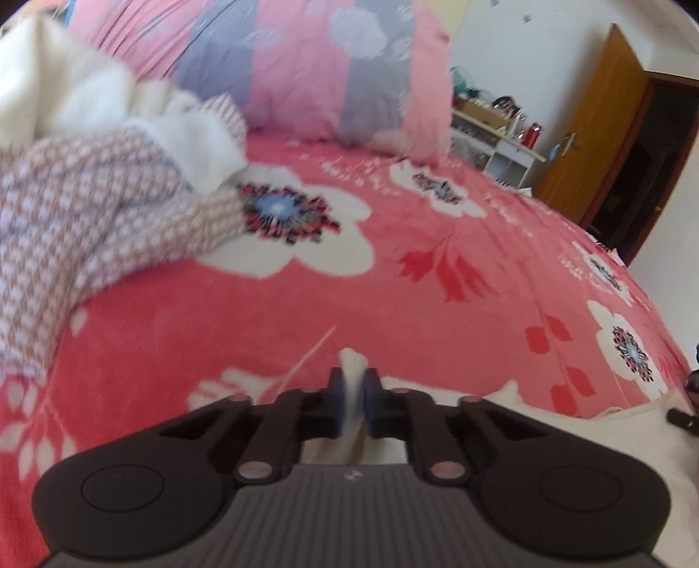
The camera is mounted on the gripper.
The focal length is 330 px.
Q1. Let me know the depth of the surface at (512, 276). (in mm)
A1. 427 millimeters.

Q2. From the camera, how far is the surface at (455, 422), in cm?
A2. 8.9 centimeters.

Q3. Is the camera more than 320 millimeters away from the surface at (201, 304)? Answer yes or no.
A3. No.

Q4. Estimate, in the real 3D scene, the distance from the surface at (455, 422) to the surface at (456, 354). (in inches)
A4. 7.2 inches.

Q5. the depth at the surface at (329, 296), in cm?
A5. 26.4 centimeters.

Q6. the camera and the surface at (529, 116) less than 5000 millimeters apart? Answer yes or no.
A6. Yes.

